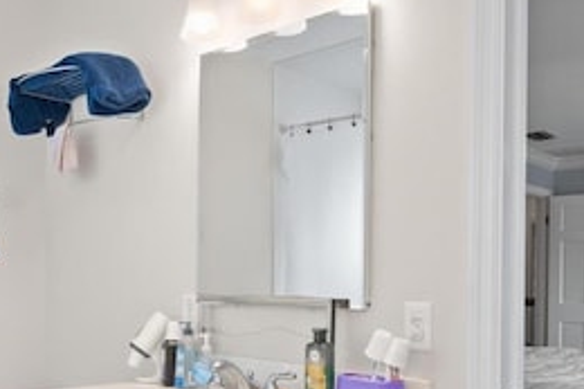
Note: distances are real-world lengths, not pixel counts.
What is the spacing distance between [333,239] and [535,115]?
12.4 feet

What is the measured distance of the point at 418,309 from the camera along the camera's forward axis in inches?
67.3

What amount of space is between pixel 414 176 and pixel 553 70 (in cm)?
286

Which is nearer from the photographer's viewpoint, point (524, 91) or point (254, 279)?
point (524, 91)

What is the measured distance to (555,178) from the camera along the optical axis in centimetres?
715

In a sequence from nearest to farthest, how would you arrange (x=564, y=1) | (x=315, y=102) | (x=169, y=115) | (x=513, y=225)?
1. (x=513, y=225)
2. (x=315, y=102)
3. (x=169, y=115)
4. (x=564, y=1)

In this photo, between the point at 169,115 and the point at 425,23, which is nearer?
the point at 425,23

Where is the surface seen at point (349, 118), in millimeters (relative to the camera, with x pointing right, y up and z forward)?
(141, 193, 1917)

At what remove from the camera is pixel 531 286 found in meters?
7.02

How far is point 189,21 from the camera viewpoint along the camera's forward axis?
226 cm

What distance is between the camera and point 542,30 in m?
3.66

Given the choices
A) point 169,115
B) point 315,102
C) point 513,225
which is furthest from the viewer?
point 169,115

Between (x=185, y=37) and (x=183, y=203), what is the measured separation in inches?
20.9

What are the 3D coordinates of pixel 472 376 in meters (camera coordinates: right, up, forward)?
(0.40, -0.41, 1.60)

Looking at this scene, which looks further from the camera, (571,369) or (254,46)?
(571,369)

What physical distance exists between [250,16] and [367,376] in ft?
3.60

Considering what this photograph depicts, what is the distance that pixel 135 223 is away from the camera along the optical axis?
2486mm

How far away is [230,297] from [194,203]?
35 centimetres

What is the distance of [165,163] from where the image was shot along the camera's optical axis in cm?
241

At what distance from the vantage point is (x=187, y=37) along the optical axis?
229 centimetres

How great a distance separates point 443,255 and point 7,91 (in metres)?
1.97

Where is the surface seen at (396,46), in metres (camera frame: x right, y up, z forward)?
(0.25, 0.36, 1.85)

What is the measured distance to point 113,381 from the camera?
2472mm
